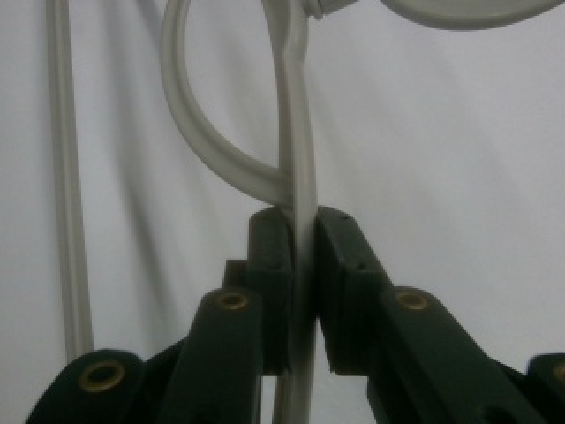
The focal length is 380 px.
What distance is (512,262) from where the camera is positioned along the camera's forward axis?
0.233m

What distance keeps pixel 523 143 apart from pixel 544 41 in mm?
94

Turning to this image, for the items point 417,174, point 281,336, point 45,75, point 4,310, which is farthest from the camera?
point 417,174

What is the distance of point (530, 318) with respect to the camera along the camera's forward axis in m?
0.225

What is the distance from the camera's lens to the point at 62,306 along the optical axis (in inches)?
6.44

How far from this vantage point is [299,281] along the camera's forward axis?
86mm

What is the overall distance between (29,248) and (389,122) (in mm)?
206

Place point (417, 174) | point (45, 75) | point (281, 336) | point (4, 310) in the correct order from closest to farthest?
point (281, 336)
point (4, 310)
point (45, 75)
point (417, 174)

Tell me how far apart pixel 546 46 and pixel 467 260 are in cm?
18.6

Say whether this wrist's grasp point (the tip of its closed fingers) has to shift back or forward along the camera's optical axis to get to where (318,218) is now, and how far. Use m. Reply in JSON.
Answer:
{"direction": "back", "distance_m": 0.022}

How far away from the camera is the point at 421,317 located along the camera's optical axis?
63 mm

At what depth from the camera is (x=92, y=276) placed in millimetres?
170

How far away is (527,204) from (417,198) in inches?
3.04

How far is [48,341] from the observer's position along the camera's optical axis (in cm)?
15.8

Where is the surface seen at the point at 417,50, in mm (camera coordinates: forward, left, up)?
(259, -89, 107)

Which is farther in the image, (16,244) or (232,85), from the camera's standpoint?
(232,85)

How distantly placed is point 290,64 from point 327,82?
150mm

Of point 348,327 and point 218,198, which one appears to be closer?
point 348,327

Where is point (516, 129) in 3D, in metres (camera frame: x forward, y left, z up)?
(0.262, -0.155, 0.055)

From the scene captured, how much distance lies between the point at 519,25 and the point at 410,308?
0.312 metres

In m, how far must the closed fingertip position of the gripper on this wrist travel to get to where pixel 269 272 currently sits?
0.042

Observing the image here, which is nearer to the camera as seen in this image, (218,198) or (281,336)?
(281,336)

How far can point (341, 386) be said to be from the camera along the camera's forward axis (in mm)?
186

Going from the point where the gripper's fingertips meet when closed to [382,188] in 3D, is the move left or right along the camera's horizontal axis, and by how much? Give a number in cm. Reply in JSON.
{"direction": "right", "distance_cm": 5.4}

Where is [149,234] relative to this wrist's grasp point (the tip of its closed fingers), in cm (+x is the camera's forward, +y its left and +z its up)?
(7.0, 6.7, -0.2)

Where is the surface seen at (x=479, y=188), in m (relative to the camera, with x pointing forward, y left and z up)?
(0.241, -0.120, 0.015)

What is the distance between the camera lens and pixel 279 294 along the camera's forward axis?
0.072 metres
